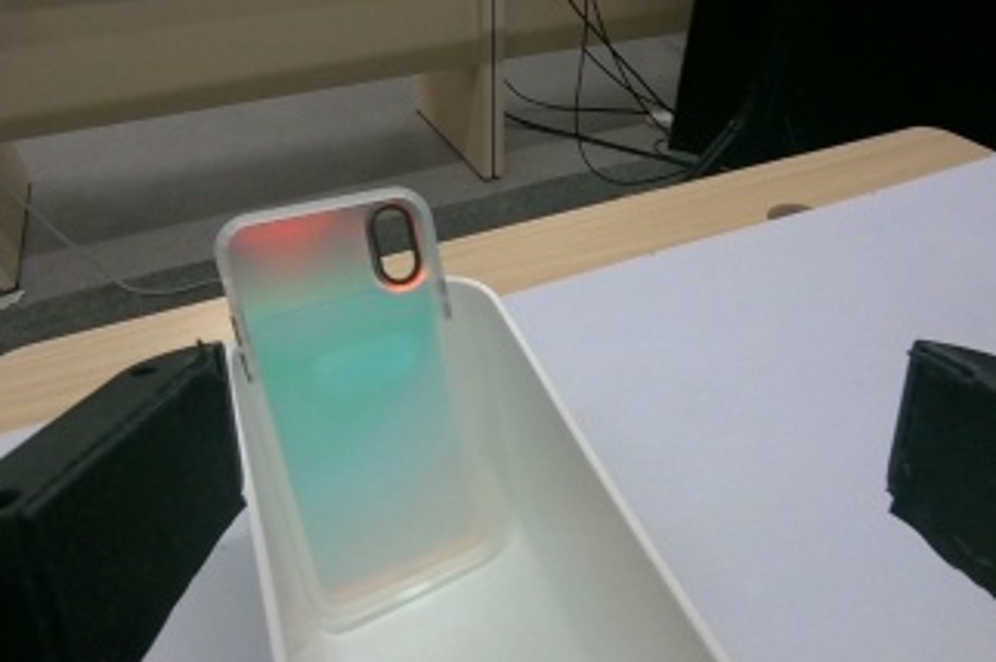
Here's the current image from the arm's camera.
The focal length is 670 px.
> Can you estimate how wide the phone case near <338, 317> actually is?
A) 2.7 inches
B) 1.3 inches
A
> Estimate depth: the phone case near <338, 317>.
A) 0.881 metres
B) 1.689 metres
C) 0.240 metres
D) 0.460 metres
C
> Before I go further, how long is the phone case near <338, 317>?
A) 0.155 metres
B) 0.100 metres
A
